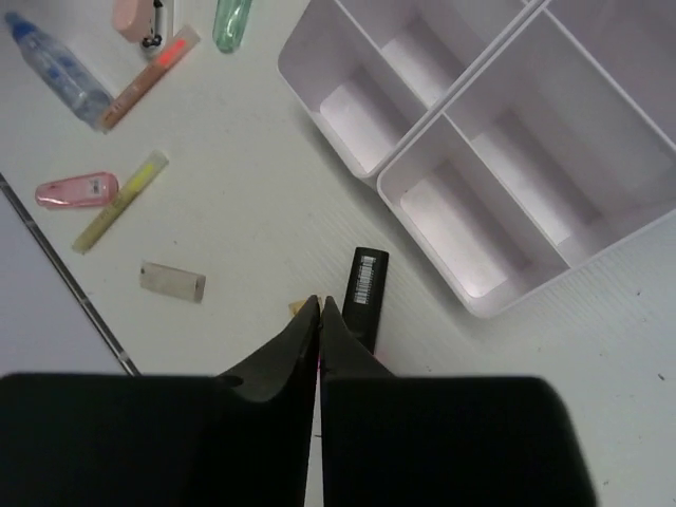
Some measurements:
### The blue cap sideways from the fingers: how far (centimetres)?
left 27.5 cm

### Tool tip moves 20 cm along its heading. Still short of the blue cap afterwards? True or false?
true

